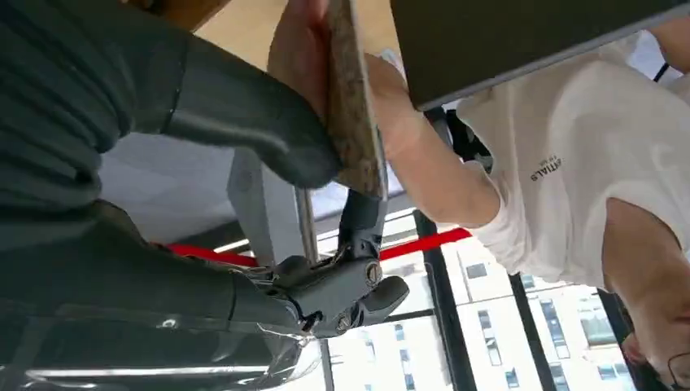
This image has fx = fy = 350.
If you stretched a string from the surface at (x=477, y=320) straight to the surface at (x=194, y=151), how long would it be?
2.96 meters.
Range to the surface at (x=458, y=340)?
3.36 meters.
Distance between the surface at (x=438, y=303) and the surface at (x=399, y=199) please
1.12 meters.
